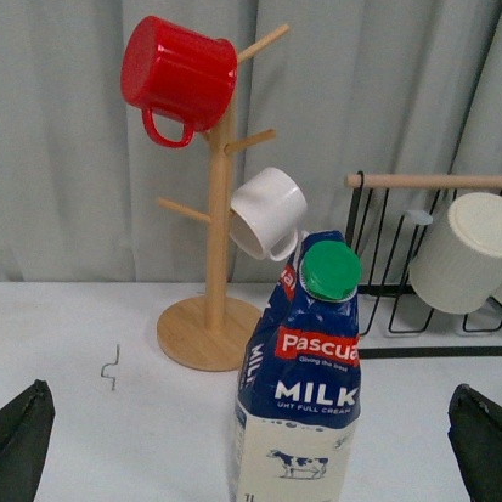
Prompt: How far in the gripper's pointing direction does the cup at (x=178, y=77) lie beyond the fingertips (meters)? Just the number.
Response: 0.303

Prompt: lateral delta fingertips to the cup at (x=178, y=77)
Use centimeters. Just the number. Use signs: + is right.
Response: -2.3

